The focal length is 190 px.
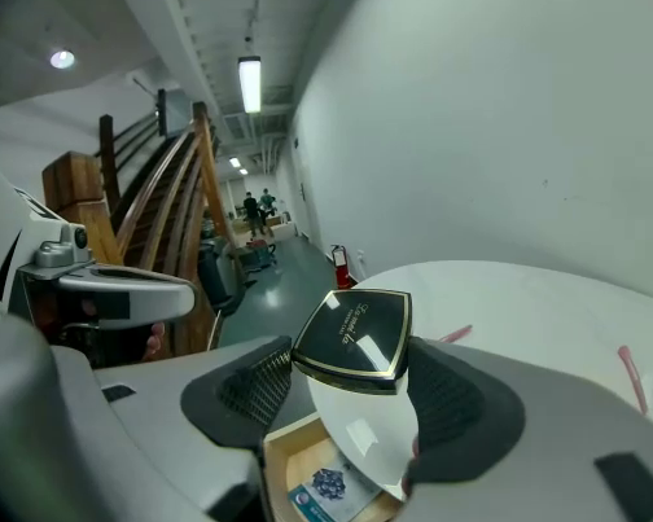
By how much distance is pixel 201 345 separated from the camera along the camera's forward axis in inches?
51.24

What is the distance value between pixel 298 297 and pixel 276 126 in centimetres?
348.2

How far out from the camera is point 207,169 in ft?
6.982

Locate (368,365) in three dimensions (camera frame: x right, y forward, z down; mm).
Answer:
(19, 89, 51)

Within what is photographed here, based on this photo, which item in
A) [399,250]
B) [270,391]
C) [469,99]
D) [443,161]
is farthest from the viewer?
[399,250]

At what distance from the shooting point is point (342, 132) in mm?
1309

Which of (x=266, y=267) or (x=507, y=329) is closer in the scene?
(x=507, y=329)

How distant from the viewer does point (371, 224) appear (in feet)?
4.341

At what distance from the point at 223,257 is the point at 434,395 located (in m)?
2.213

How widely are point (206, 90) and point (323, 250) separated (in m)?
2.722

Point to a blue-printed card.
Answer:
[323, 487]

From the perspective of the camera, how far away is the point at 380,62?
67.8cm

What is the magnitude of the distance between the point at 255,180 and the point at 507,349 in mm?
5199

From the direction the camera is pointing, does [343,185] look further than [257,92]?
No

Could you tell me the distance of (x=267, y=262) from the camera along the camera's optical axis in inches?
125.19

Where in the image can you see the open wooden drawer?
(270, 464)

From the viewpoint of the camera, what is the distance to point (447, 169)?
0.596m

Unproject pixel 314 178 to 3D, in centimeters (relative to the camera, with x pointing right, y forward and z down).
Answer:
(-17.6, 244.1, -108.1)

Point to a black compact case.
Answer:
(354, 341)

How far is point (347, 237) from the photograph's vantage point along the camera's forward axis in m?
1.844
